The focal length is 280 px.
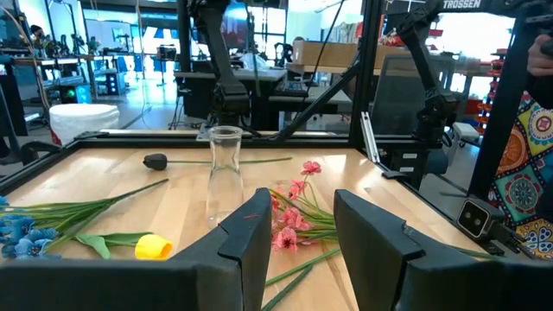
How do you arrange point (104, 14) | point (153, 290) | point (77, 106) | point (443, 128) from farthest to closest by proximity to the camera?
1. point (104, 14)
2. point (77, 106)
3. point (443, 128)
4. point (153, 290)

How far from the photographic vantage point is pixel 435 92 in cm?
79.3

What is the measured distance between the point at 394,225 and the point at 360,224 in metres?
0.011

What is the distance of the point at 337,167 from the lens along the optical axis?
660 millimetres

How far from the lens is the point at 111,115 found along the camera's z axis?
7.248ft

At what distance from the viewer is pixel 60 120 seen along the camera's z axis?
2.022m

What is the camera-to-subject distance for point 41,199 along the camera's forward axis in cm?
45.7

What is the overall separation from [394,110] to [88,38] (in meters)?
4.929

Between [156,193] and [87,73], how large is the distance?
538.1 centimetres

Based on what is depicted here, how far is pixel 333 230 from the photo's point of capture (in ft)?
1.280

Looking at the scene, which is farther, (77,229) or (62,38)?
(62,38)

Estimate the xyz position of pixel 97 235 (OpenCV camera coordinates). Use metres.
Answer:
(-0.236, 0.100, 0.360)

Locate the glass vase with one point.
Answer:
[225,168]

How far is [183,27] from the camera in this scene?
115.2cm

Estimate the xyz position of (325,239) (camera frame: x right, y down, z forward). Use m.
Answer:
(0.066, 0.115, 0.396)

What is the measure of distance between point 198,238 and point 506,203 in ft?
7.708

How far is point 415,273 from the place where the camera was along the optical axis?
5.6 centimetres

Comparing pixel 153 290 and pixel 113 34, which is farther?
pixel 113 34
